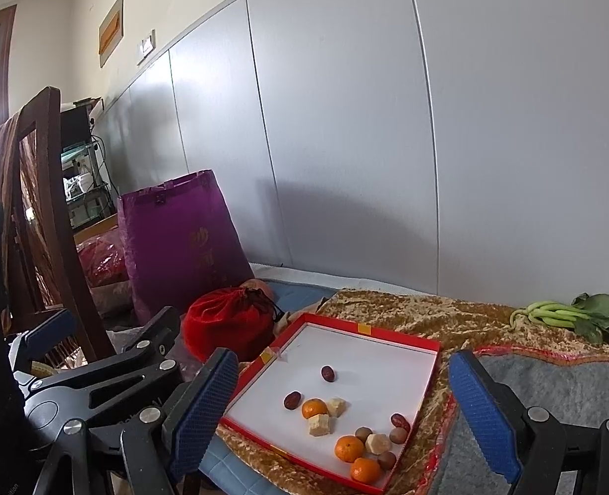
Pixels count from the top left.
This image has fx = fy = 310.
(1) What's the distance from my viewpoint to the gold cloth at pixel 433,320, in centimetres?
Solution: Around 50cm.
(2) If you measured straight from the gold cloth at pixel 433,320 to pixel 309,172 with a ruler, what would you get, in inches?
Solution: Around 16in.
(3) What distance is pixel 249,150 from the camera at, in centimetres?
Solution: Around 74cm.
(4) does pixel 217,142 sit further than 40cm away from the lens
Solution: Yes.
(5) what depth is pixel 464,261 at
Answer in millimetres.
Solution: Around 518mm.
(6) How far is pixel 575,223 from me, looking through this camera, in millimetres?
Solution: Around 356mm.
